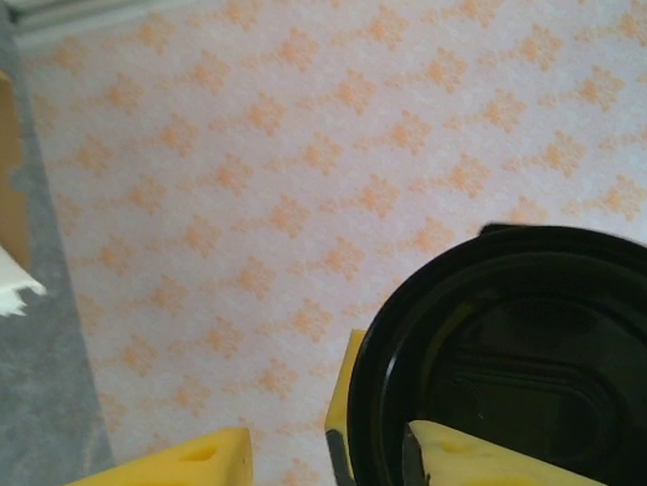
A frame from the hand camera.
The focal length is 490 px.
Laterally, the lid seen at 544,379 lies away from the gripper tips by 2.0 inches to the right.
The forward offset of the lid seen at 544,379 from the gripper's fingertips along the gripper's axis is 1.0 inches.
